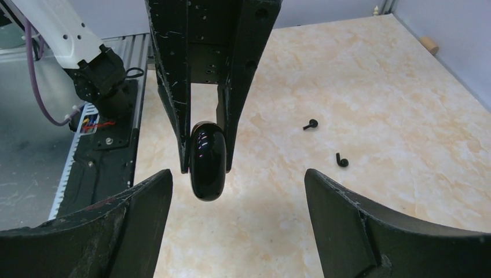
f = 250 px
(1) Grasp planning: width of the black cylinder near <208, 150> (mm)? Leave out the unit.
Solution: 23
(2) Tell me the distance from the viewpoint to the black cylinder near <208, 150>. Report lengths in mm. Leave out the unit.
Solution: 156
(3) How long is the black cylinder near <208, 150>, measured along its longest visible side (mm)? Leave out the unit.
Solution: 52
